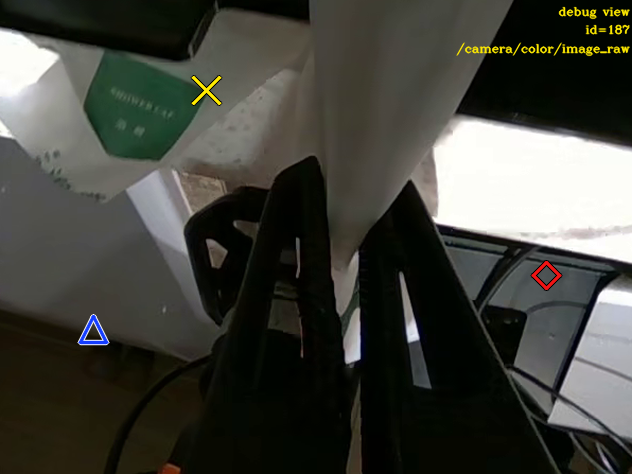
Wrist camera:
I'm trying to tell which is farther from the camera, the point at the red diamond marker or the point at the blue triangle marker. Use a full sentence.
Ranking the point at the red diamond marker and the point at the blue triangle marker by depth, the farther comes out as the point at the blue triangle marker.
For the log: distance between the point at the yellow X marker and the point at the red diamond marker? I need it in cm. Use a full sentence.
The direct distance between the point at the yellow X marker and the point at the red diamond marker works out to 23.6 centimeters.
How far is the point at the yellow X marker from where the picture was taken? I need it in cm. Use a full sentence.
From the lens, the point at the yellow X marker is about 18.2 centimeters away.
